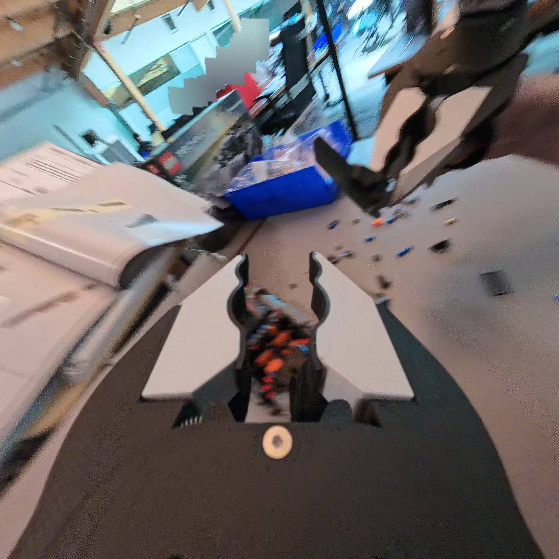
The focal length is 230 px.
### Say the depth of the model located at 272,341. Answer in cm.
32.4 centimeters

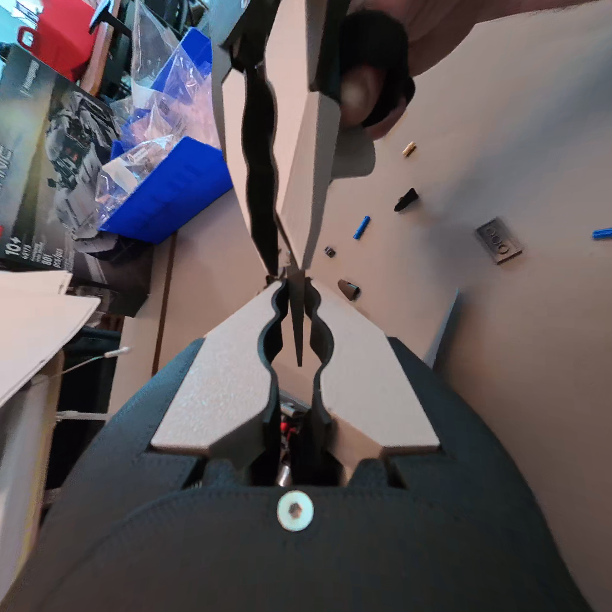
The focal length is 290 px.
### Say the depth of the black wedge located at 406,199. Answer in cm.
25.5 centimeters

